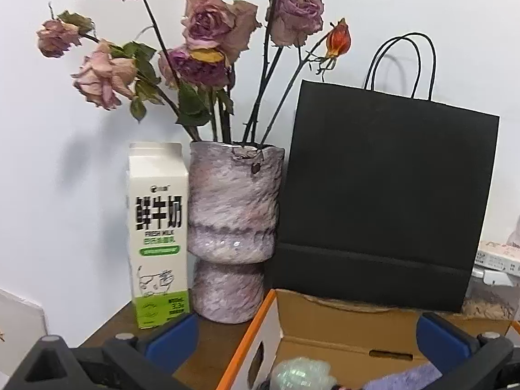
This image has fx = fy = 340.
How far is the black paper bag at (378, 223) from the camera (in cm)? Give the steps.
Physical size ≈ 26.1 cm
Edge pixels: (365, 302), (401, 96)
Apparent size = √((401 − 365)² + (302 − 96)²) = 209 px
Depth = focal length × physical size ÷ apparent size = 340 × 26.1 ÷ 209 = 42.5 cm
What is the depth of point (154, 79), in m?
0.380
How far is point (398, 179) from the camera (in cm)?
39.9
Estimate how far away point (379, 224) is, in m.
0.412
